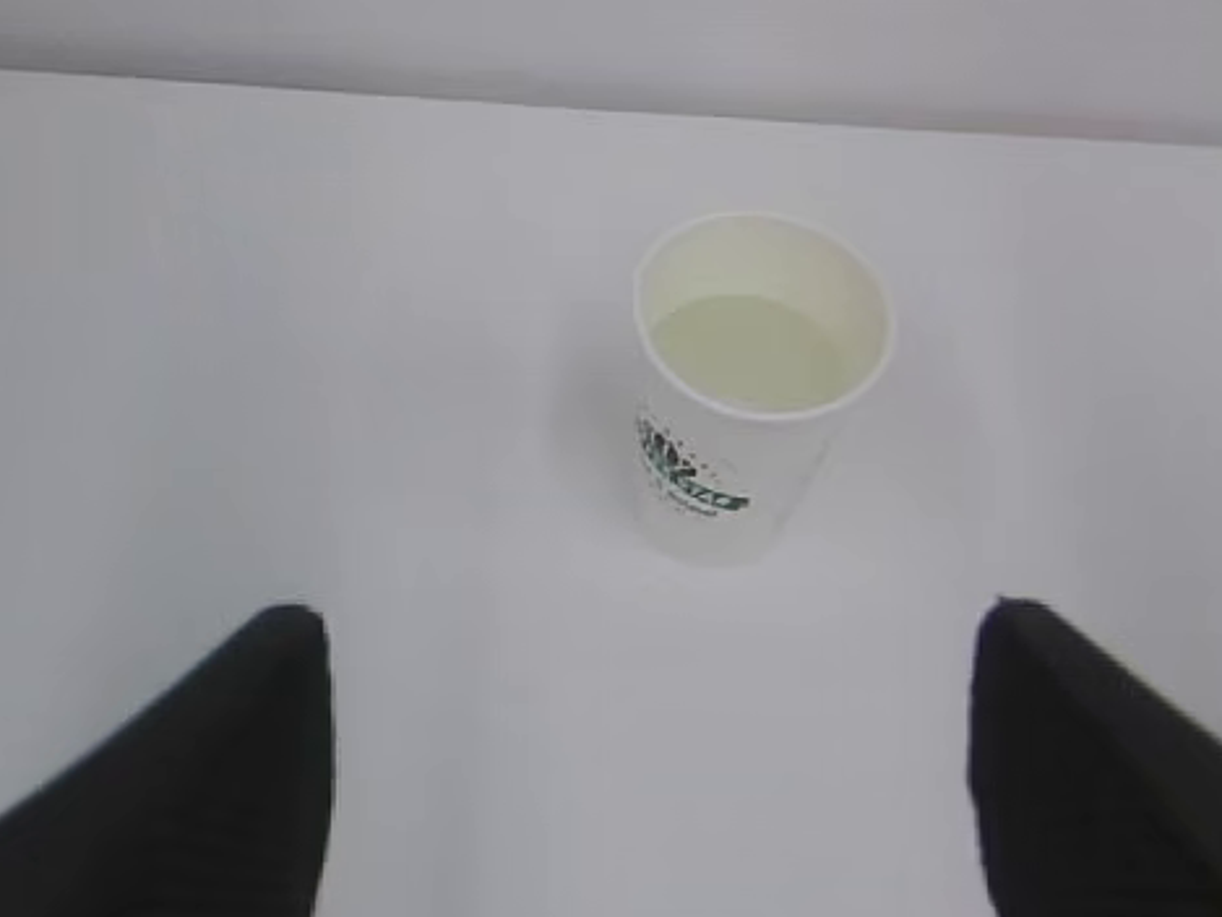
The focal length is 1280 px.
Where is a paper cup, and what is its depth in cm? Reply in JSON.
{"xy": [764, 319], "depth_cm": 44.8}
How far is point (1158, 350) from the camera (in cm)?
55.9
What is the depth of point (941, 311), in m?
0.563
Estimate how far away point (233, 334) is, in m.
0.519
